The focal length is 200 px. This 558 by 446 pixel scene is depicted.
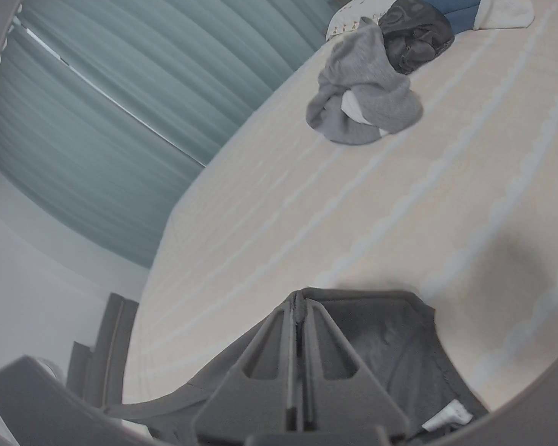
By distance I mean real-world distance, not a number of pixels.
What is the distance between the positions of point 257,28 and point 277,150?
1.155m

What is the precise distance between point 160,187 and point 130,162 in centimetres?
32.9

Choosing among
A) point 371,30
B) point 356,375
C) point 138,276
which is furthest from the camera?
point 138,276

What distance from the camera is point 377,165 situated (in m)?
0.224

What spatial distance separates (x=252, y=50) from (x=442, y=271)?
4.888 ft

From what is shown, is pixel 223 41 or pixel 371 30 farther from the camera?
pixel 223 41

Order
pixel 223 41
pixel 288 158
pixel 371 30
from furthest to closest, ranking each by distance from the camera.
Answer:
pixel 223 41 > pixel 288 158 > pixel 371 30

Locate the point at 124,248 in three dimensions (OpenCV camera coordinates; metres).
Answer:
(-1.803, 0.335, 1.970)

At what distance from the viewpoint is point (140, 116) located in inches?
45.23

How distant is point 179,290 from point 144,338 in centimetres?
31.8

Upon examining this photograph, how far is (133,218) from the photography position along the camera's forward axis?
173.5cm

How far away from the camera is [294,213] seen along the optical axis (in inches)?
11.93

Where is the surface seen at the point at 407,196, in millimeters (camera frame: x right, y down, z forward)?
(133, -26, 178)

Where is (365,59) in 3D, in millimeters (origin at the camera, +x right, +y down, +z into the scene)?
(121, -230, 206)

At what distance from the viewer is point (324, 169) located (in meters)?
0.297

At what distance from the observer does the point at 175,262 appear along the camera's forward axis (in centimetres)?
65.6

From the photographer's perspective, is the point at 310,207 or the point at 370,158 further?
the point at 310,207

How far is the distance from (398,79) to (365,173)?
0.440 ft

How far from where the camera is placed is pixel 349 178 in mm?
251

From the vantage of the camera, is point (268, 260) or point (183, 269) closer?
point (268, 260)

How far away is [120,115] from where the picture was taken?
3.640 feet

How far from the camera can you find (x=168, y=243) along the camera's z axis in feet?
3.074

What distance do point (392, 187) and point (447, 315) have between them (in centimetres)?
14.0
